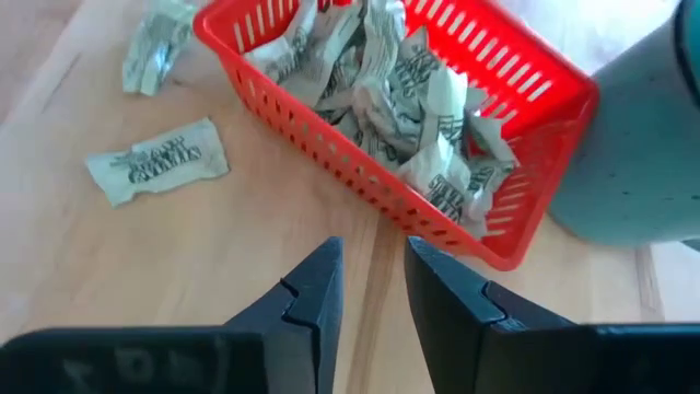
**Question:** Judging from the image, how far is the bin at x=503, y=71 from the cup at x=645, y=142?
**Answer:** 7 centimeters

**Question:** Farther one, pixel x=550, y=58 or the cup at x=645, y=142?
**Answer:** Pixel x=550, y=58

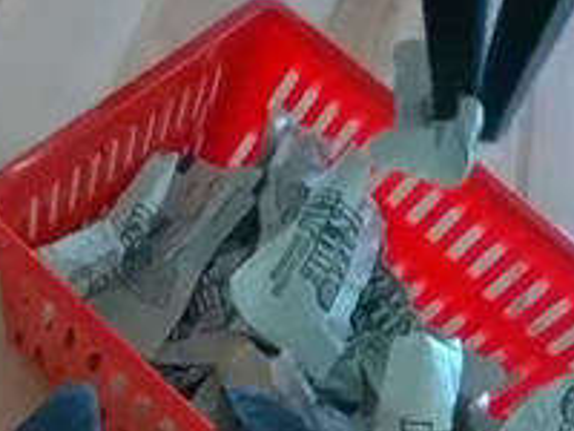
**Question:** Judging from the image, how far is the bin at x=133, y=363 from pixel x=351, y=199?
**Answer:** 8 centimeters

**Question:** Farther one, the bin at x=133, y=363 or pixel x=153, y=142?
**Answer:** Pixel x=153, y=142

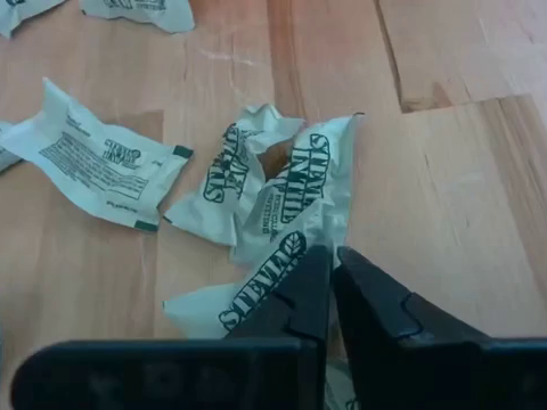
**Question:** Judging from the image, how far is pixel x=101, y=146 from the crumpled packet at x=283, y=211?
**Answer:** 7 centimeters

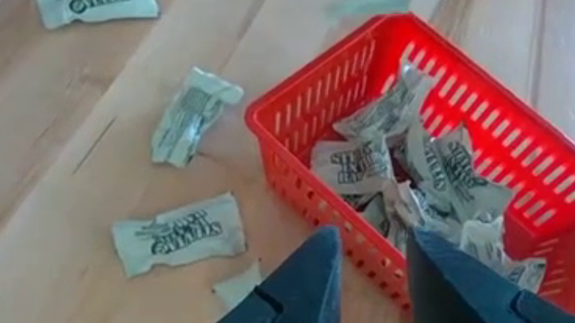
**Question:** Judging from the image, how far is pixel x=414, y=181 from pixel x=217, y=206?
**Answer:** 10 centimeters

